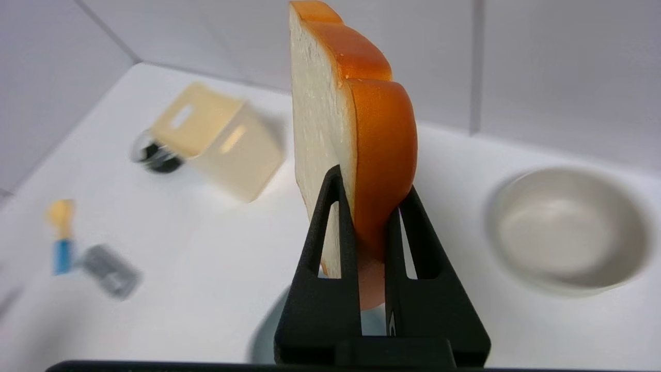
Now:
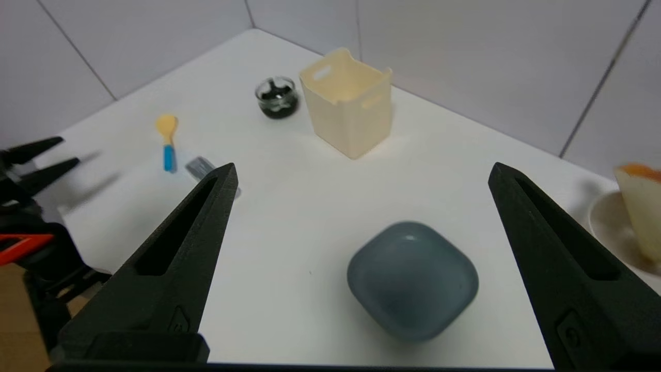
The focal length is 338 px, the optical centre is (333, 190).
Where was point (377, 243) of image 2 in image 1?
[278, 310]
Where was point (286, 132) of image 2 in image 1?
[179, 186]
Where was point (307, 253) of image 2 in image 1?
[210, 339]
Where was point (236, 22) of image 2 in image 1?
[113, 64]
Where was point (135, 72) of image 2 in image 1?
[15, 161]
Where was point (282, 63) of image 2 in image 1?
[170, 98]
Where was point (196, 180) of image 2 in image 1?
[92, 276]
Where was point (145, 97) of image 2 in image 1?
[37, 183]
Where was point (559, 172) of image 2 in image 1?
[475, 152]
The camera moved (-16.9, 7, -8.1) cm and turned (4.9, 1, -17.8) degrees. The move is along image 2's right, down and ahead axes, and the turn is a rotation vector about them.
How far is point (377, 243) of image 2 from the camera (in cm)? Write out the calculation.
Match in image 1: (278, 310)
Lens distortion: small
Without the rotation = (278, 310) rotated by (-4.9, -1, 17.8) degrees = (230, 319)
Disparity in x = 230 - 377 = -147 px
Pixels from centre = 230 - 333 = -103 px
Depth = (focal length × move right - pixels from centre × move ahead) / disparity = (338 × (-16.9) - (-103) × (-8.1)) / (-147) = (-5712.2 - 834.3) / (-147) = -6546.5 / (-147) = 44.5 cm
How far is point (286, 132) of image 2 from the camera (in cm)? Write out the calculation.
Match in image 1: (179, 186)
Lens distortion: small
Without the rotation = (179, 186) rotated by (-4.9, -1, 17.8) degrees = (177, 166)
Disparity in x = 177 - 286 = -109 px
Pixels from centre = 177 - 333 = -156 px
Depth = (focal length × move right - pixels from centre × move ahead) / disparity = (338 × (-16.9) - (-156) × (-8.1)) / (-109) = (-5712.2 - 1263.6) / (-109) = -6975.8 / (-109) = 64.0 cm
